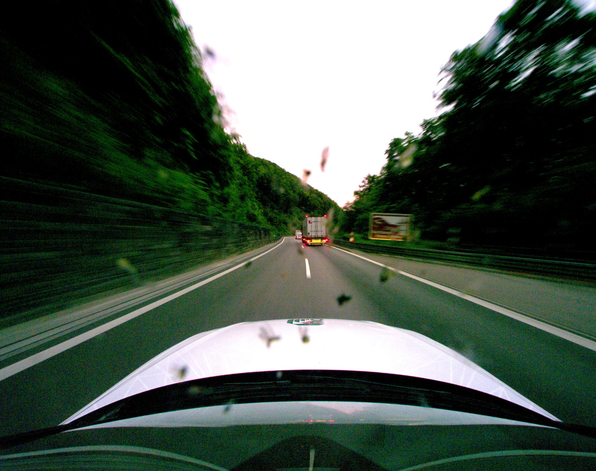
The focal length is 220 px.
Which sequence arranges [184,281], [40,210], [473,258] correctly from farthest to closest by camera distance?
1. [473,258]
2. [184,281]
3. [40,210]

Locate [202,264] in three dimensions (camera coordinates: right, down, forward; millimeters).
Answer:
(-4783, 1438, 10682)

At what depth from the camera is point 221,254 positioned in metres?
13.3

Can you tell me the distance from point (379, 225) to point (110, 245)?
19227 millimetres

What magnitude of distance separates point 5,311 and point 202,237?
7.32 meters

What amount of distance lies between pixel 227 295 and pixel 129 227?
140 inches

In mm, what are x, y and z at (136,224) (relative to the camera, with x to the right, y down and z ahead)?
(-4980, -296, 6703)

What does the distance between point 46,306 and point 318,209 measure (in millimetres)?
25353

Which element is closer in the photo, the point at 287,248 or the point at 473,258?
the point at 473,258

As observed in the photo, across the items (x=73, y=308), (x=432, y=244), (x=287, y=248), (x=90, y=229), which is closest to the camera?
(x=73, y=308)

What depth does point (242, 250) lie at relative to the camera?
18.0 meters

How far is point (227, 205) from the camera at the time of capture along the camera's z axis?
23.4 meters

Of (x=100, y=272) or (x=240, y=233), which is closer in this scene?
(x=100, y=272)

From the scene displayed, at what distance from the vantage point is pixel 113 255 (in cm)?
586

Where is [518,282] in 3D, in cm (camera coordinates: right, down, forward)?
(772, 170, 797)

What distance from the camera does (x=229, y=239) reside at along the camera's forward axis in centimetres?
1503

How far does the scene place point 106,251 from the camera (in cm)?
562

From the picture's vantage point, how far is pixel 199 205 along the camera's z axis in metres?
15.7

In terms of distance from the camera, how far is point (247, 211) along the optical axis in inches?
1217

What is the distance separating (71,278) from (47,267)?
495 mm

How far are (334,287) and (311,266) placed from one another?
455 cm

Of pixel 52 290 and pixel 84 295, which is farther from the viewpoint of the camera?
pixel 84 295

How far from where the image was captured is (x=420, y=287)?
20.4 ft
